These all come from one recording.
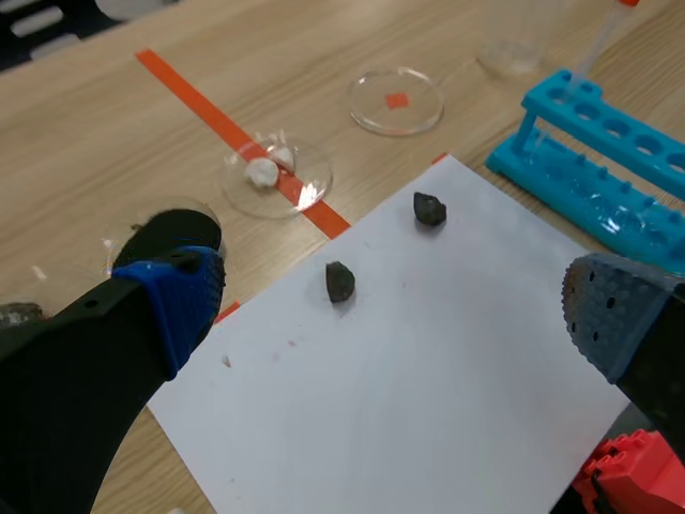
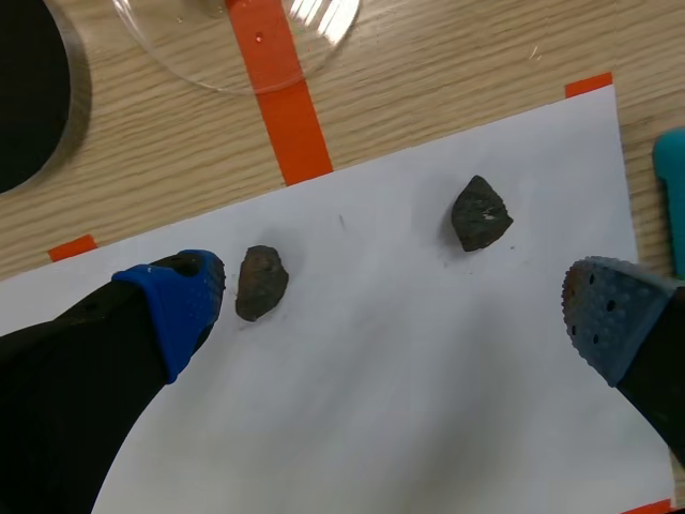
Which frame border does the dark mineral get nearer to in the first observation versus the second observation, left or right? Left.
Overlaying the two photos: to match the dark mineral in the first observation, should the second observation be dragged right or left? Left.
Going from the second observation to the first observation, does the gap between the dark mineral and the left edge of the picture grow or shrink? Shrink.
